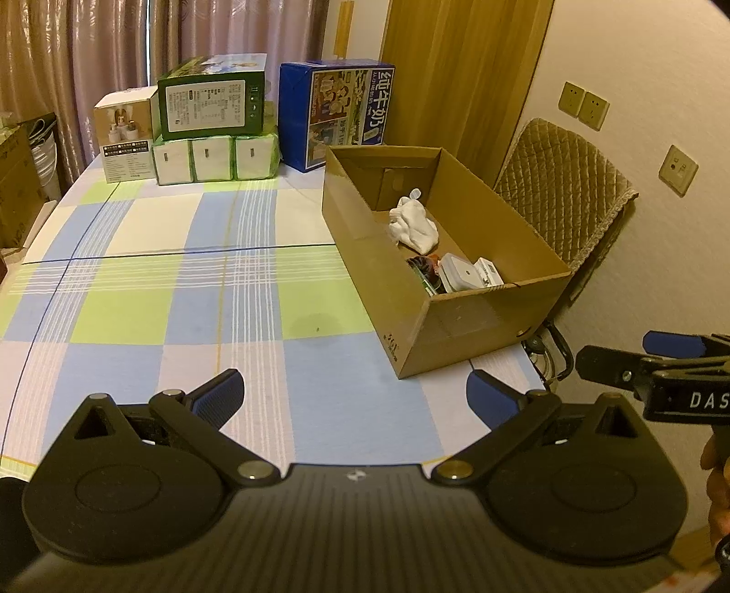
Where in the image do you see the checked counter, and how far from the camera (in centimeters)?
(182,291), 42.0 centimeters

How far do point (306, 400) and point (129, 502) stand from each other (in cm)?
31.0

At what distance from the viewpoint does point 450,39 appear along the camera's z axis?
27.55 inches

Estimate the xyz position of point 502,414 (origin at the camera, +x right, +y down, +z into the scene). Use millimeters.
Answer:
(50, 43, 105)

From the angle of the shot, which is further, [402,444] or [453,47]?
[453,47]

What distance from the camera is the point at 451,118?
2.902 ft

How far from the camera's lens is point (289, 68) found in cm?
55.2

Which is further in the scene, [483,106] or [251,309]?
[483,106]

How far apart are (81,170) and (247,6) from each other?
1.153 m

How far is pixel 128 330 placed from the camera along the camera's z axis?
360mm

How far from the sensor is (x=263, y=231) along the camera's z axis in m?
0.536

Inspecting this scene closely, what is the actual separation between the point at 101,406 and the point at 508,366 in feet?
1.425

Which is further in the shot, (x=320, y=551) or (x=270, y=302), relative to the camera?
(x=270, y=302)

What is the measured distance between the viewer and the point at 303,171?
685 millimetres

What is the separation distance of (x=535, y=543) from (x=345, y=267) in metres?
0.471

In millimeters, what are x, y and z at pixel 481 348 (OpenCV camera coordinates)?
(152, 71, 393)

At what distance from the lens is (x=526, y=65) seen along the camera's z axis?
0.779 meters

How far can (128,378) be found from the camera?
1.035 feet
